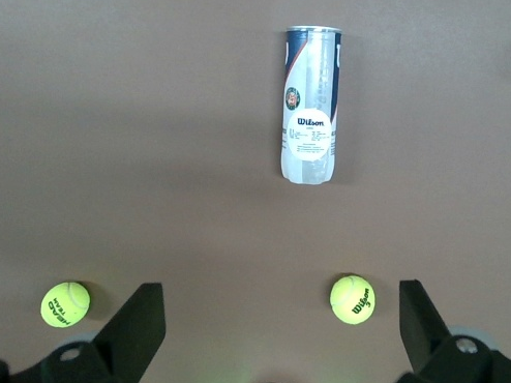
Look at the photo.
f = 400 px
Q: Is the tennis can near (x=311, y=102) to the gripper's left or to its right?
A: Right
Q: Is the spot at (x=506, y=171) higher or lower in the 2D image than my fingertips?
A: Higher
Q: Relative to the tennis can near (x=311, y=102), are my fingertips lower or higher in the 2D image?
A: Lower
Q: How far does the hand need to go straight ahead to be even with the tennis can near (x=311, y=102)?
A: 36.7cm
